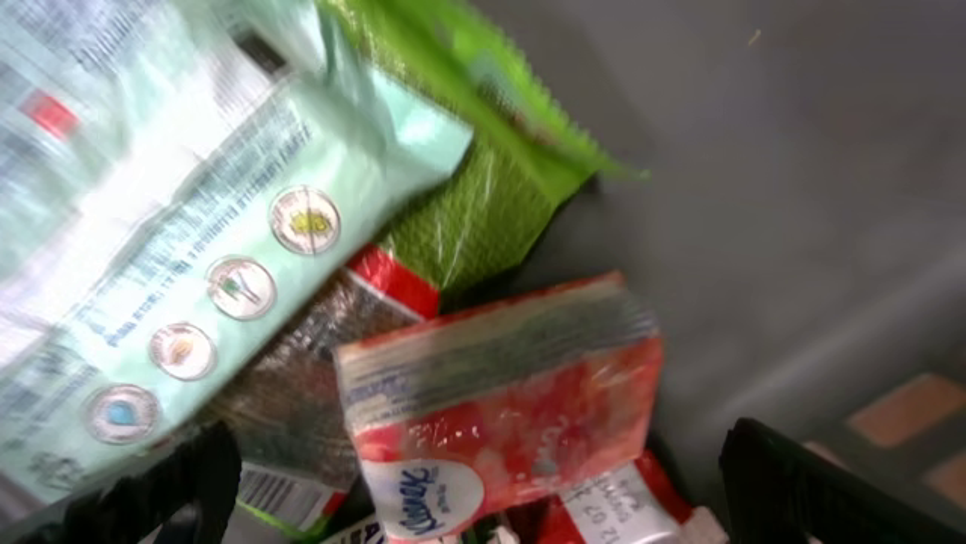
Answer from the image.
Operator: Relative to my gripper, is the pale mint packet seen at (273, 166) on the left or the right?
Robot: Left, no doubt.
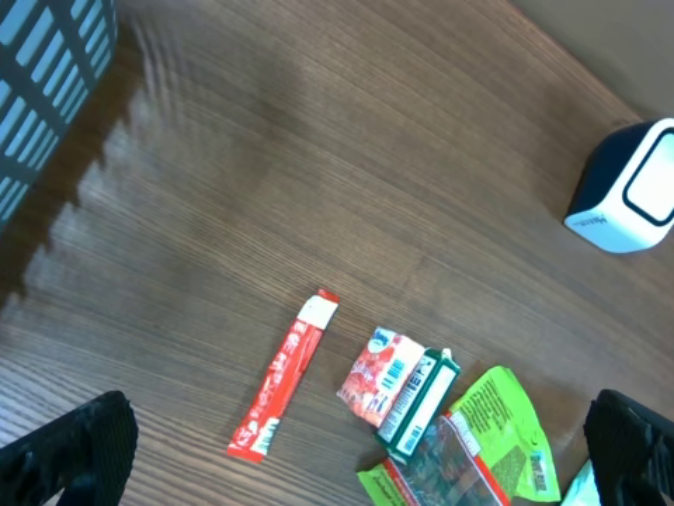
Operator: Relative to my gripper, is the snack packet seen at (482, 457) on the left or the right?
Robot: Right, no doubt.
